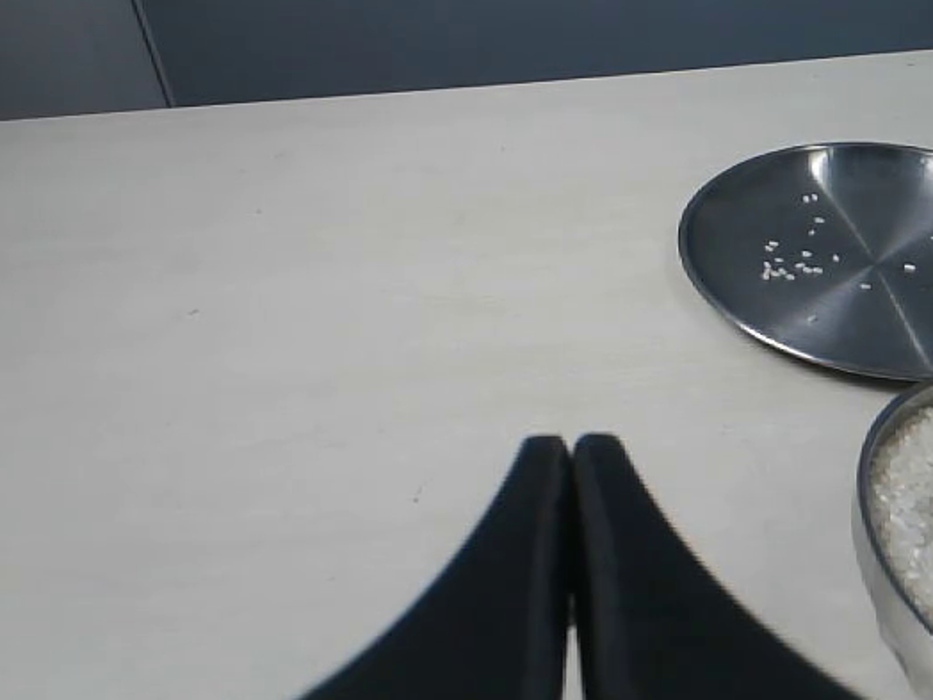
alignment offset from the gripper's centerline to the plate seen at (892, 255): 17.1 cm to the right, 8.2 cm down.
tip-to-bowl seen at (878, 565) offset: 8.4 cm to the right, 8.6 cm down, 9.3 cm forward.
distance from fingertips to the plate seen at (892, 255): 37.9 cm.
